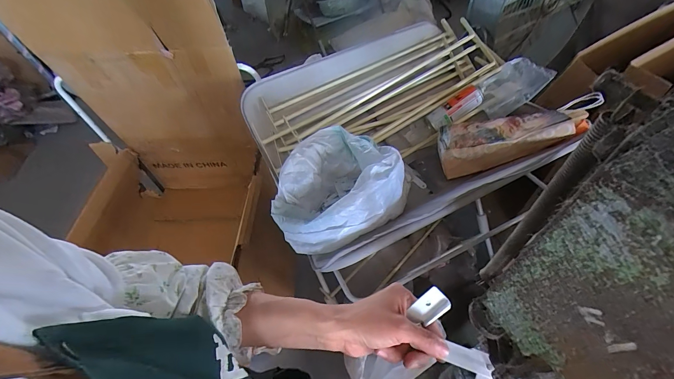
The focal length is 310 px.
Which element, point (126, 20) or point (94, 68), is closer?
point (126, 20)

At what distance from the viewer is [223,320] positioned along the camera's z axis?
340mm

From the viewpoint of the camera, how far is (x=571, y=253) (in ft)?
0.348

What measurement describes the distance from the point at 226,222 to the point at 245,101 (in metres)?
0.692

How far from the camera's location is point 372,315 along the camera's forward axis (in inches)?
12.34

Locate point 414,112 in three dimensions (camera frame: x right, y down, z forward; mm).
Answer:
(230, -231, 919)

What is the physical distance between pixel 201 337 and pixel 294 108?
777 millimetres

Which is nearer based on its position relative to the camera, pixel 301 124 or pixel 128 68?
pixel 301 124

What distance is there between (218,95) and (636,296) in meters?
1.265

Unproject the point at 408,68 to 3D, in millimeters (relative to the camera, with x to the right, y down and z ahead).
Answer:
(231, -391, 995)

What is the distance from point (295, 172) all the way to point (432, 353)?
463 millimetres

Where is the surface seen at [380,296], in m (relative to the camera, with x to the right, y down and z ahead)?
(0.047, 0.115, 0.332)

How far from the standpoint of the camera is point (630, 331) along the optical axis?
3.89 inches

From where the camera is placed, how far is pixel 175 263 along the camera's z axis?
1.142ft

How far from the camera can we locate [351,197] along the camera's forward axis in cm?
58.5

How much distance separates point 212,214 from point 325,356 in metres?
0.874

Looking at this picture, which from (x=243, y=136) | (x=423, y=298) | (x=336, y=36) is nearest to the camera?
(x=423, y=298)

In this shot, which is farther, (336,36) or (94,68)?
(336,36)

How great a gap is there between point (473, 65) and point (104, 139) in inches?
59.08

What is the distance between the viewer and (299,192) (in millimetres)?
686

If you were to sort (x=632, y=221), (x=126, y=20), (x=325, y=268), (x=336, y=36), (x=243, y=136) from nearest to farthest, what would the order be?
(x=632, y=221) < (x=325, y=268) < (x=126, y=20) < (x=243, y=136) < (x=336, y=36)

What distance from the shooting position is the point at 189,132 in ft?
4.291

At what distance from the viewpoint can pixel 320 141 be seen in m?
0.704
